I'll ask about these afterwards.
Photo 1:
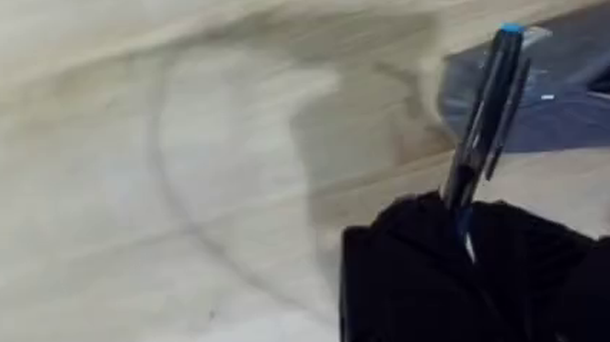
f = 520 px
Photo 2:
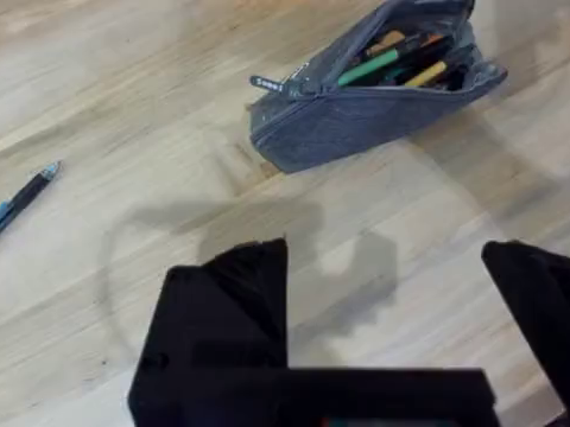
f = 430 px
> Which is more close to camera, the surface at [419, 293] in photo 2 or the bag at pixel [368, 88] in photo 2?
The bag at pixel [368, 88] in photo 2, I think.
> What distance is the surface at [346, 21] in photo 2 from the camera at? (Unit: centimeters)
Estimated at 44.0 cm.
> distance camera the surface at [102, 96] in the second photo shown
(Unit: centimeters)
About 40.5 cm.
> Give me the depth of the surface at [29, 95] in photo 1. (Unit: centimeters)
Close to 40.3 cm.
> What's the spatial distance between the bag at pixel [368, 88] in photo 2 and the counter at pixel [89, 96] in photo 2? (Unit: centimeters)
Estimated: 25.5 cm.
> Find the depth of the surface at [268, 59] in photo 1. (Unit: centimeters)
Approximately 39.3 cm.
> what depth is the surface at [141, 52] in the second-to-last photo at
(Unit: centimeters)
I'd say 39.5 cm.
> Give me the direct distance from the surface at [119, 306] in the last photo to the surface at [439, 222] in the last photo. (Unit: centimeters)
Around 32.1 cm, point to point.
